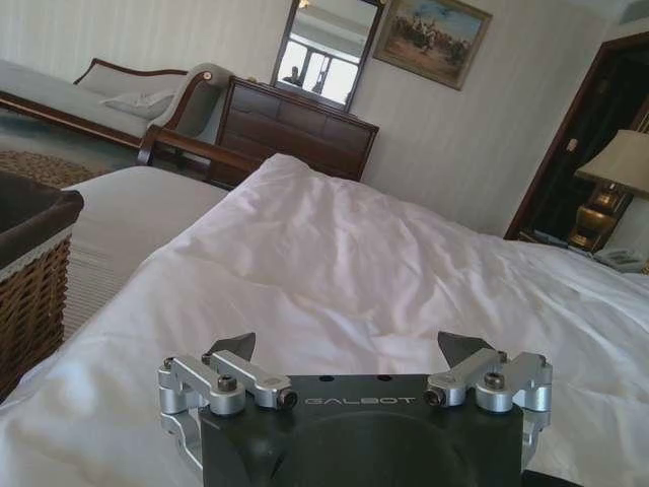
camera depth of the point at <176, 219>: 4 feet
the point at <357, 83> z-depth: 11 feet
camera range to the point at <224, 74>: 9 feet
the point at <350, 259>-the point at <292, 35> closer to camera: The point at <350, 259>
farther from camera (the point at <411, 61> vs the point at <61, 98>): The point at <411, 61>
